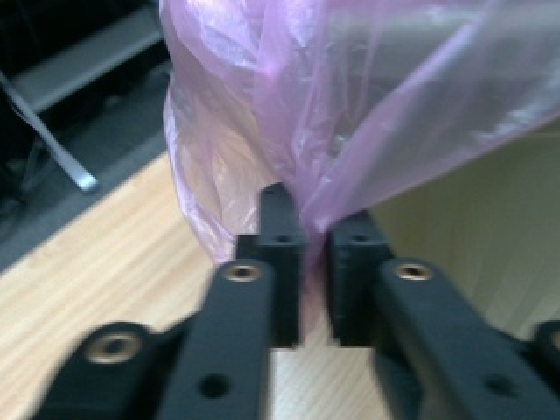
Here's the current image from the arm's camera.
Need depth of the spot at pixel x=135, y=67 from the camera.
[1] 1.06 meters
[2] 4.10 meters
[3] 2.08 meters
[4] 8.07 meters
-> [3]
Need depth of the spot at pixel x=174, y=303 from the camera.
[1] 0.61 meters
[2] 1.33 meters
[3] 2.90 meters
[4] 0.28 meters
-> [4]
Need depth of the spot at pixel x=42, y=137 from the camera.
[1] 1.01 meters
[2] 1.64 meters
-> [2]
